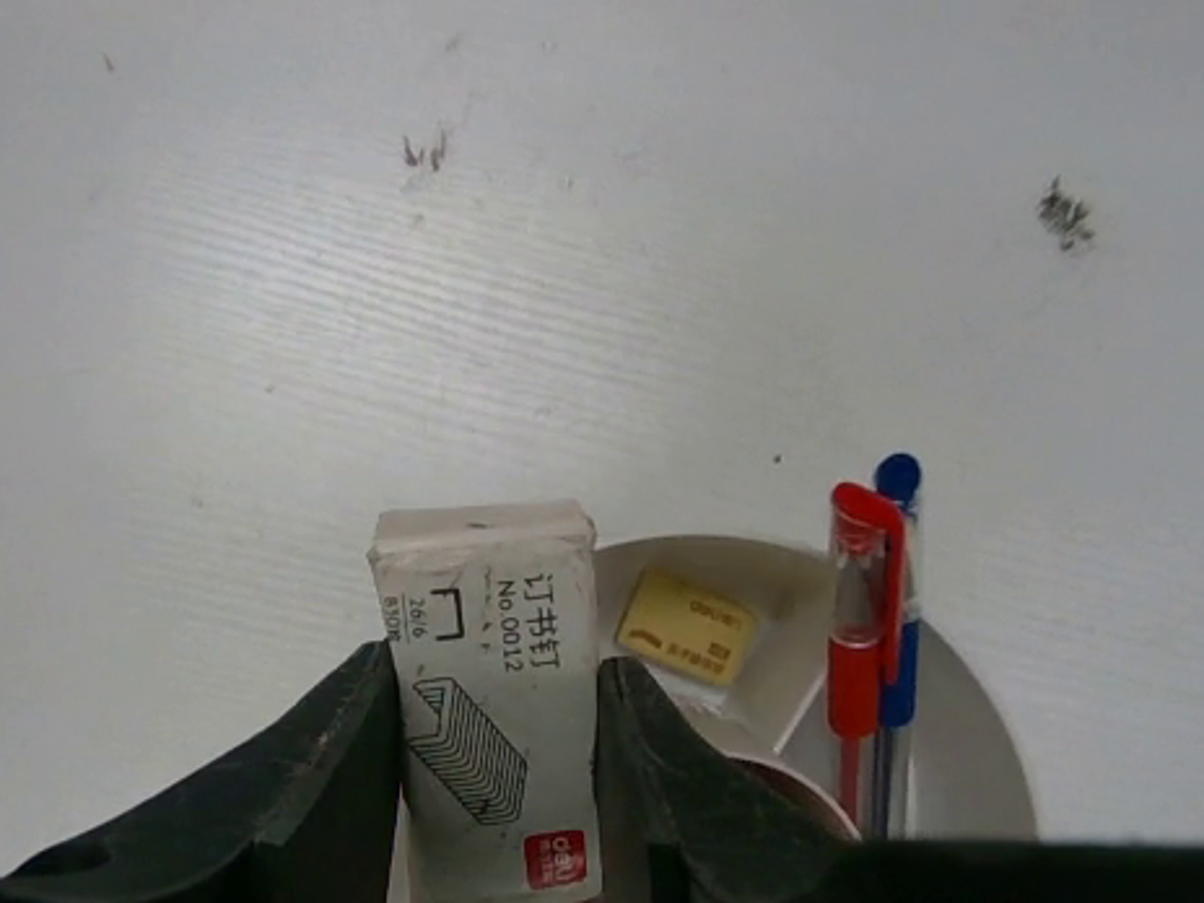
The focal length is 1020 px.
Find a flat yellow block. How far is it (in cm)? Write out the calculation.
Position in the image: (686, 626)
Edges: (630, 602), (743, 655)
Span in pixels = √((743 - 630)² + (655 - 602)²) = 125 px
Actual span ≈ 3.6 cm
Depth = focal length × actual span / span in pixels = 1020 × 3.6 / 125 = 29.4 cm
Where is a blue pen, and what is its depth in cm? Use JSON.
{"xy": [901, 688], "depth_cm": 20.1}
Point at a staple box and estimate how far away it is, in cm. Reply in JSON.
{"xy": [481, 605], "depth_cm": 13.4}
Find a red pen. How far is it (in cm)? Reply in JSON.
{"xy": [857, 631], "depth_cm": 18.9}
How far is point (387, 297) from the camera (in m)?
0.310
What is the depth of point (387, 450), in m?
0.309
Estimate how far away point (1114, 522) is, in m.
0.307
